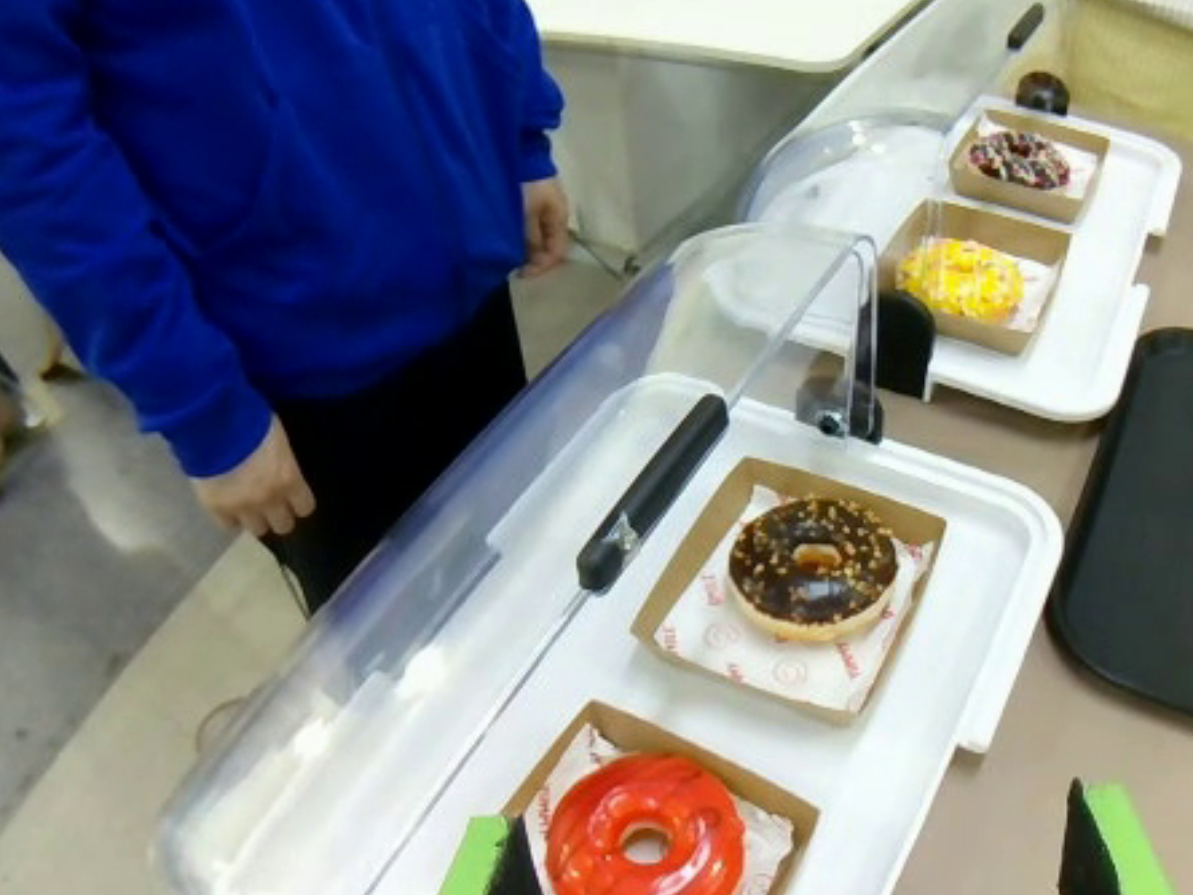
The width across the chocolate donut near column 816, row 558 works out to 0.091m.
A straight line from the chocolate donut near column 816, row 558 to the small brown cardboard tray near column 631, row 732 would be 0.145m long.
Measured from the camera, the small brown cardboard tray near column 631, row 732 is 0.468m away.
